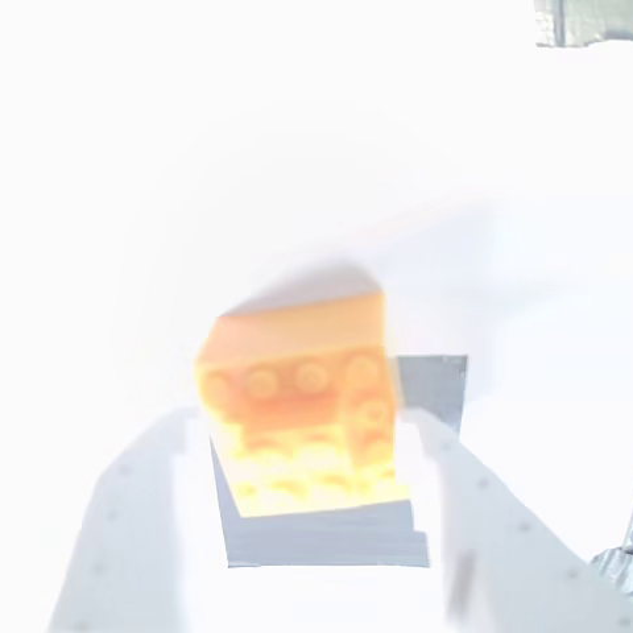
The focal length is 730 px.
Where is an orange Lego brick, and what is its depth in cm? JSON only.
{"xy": [294, 381], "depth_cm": 11.1}
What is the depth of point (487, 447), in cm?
14.2
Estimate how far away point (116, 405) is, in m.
0.144
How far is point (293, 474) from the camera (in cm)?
11.3
